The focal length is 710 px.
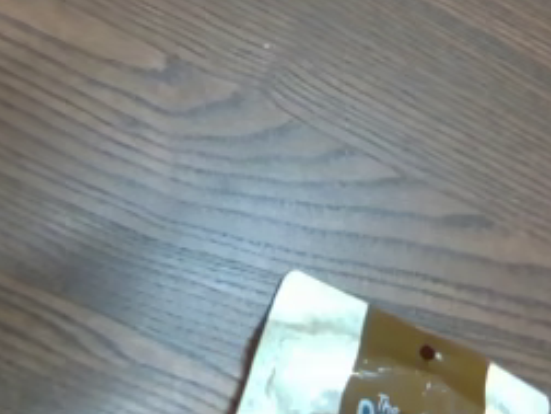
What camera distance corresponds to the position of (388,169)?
36.3 cm

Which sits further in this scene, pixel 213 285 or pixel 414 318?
pixel 414 318

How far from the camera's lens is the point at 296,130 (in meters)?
0.349

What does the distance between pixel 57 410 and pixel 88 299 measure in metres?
0.050

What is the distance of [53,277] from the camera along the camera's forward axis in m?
0.310

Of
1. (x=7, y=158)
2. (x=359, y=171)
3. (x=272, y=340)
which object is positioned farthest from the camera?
(x=359, y=171)

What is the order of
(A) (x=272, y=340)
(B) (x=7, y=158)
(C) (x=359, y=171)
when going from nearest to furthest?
(B) (x=7, y=158) → (A) (x=272, y=340) → (C) (x=359, y=171)

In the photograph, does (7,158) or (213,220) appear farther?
(213,220)

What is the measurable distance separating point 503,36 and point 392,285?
0.148 m

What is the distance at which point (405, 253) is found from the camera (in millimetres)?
363

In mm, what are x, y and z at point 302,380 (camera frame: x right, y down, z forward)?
(12, 78, 327)

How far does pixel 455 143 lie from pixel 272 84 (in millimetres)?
102

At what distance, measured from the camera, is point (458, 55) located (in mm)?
379

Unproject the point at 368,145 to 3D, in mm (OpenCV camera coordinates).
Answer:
(46, -31, 360)

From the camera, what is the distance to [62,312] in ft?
1.019

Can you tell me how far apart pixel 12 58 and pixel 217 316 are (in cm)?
15.1

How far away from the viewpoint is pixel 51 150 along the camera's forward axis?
312 millimetres

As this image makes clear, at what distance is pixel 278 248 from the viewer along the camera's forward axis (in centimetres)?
34.3

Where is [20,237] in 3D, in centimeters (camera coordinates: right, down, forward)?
(-11.3, 1.4, 30.7)

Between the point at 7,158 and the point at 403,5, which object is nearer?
the point at 7,158

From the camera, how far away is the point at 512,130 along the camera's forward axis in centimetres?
38.6

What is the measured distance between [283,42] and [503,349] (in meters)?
0.192

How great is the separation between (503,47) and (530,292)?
130 millimetres
